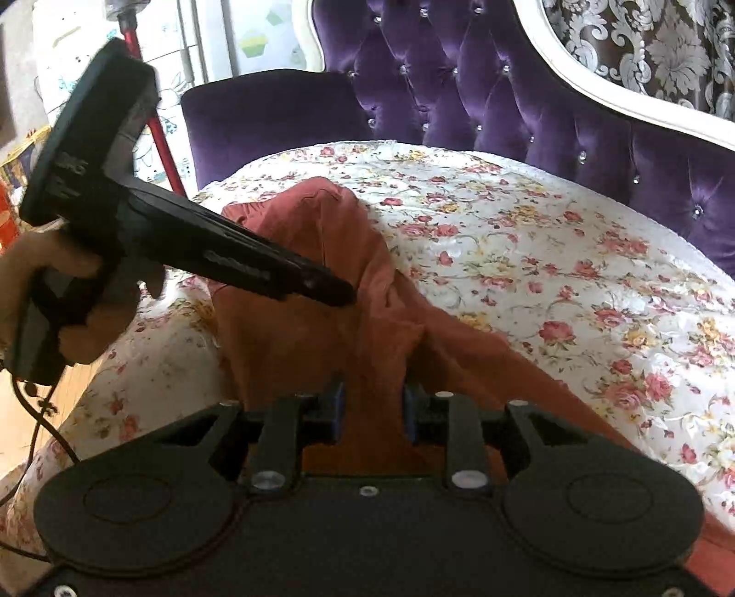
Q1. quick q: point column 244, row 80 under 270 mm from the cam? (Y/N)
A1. N

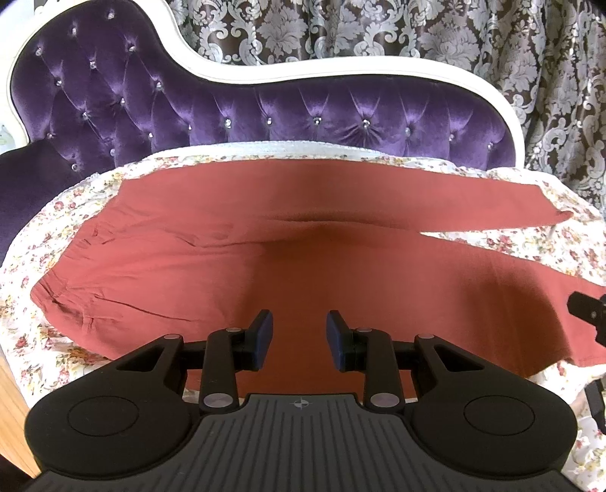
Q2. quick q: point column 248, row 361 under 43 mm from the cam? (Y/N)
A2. N

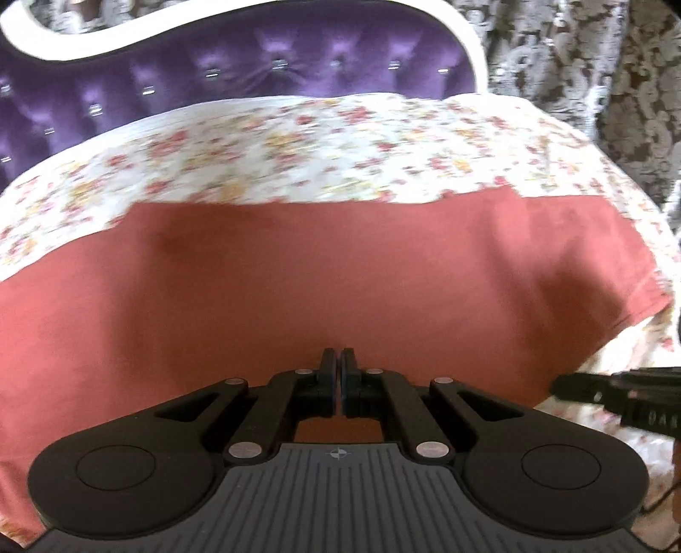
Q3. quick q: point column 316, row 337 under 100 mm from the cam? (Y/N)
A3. N

